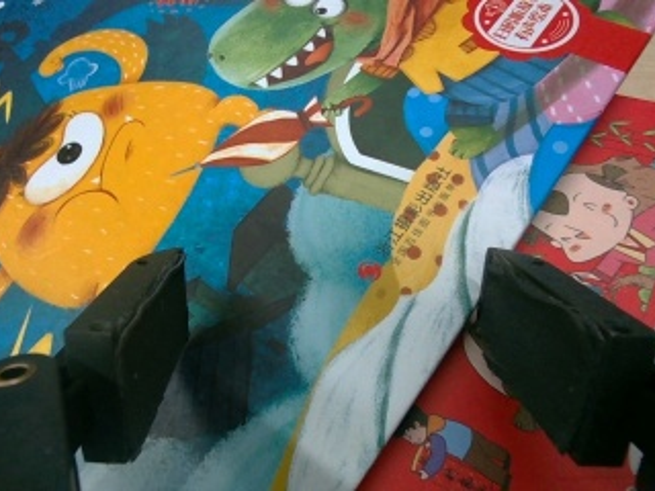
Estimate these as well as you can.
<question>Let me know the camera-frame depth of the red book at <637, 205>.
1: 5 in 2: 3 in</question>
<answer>1</answer>
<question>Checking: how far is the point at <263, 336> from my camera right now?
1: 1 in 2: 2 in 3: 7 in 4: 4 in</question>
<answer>4</answer>
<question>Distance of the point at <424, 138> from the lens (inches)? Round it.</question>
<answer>4 in.</answer>
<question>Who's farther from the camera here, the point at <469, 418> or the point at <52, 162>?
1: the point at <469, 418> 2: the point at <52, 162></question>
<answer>2</answer>
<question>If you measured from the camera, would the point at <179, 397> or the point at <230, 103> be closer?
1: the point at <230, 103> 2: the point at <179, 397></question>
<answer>2</answer>
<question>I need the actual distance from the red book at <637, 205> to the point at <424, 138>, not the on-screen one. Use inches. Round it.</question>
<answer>2 in.</answer>
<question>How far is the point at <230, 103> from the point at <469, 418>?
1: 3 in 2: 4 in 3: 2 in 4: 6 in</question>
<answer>2</answer>
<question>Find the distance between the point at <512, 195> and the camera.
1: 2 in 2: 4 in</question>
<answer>2</answer>
